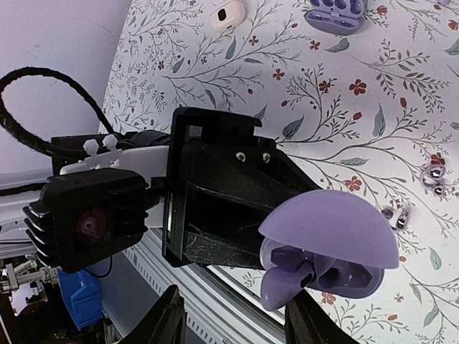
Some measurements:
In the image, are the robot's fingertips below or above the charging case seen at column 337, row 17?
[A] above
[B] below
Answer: B
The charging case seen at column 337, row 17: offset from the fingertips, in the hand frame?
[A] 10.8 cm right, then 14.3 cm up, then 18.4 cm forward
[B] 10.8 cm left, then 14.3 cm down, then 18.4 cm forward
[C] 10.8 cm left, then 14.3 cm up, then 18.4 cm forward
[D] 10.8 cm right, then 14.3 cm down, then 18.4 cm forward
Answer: A
